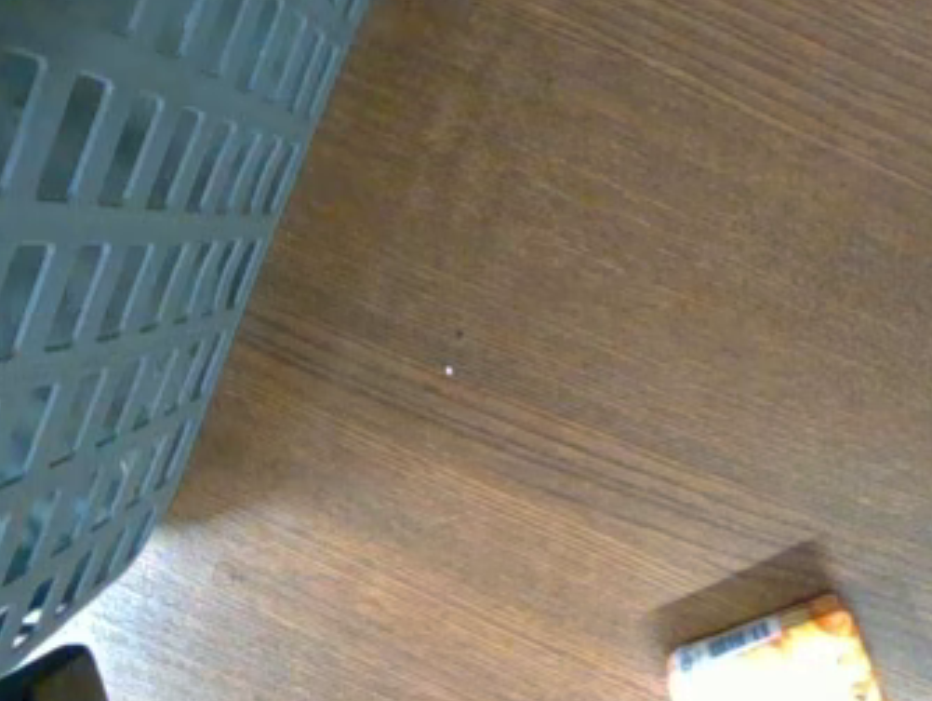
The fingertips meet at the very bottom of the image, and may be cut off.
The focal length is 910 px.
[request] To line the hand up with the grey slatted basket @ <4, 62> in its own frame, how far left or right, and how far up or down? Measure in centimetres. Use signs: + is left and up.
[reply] 9.5, 5.2
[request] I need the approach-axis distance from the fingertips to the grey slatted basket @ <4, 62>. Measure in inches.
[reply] 3.6
